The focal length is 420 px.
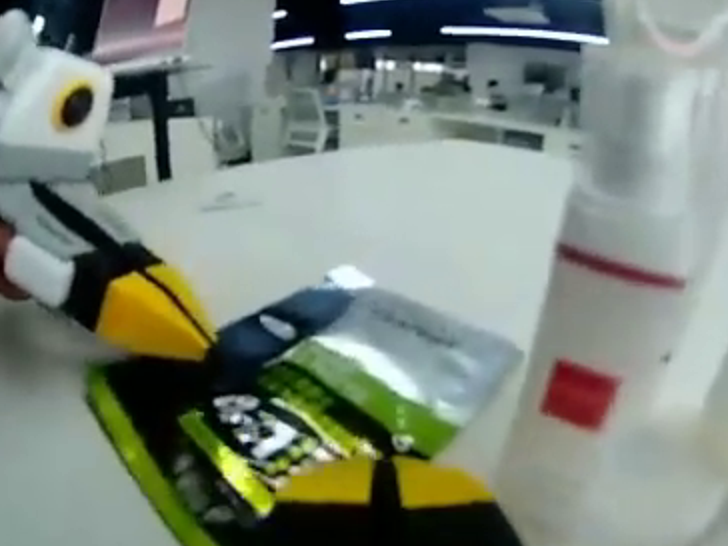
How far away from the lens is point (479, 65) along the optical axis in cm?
491.4

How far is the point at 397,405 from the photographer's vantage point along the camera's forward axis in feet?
0.51

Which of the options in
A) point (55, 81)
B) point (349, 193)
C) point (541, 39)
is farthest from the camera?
point (541, 39)

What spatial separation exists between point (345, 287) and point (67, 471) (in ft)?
0.59

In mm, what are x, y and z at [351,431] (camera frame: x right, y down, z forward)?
(-5, 57, 144)

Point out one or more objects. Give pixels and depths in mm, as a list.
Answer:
- tubes (619, 245): 64 mm

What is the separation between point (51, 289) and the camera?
0.13 meters

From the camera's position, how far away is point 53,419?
0.13 metres

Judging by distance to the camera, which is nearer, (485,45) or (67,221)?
(67,221)

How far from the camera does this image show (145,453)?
4.96 inches

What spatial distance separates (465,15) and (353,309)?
5.62 m

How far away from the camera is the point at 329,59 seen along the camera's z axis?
16.922 feet

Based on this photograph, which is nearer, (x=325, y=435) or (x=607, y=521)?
(x=607, y=521)

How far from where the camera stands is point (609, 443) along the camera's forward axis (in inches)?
2.92

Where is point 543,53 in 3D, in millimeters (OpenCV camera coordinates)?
(2263, -2856, 4517)

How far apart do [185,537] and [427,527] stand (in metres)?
0.07

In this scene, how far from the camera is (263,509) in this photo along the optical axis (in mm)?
111

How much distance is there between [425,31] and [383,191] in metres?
5.37
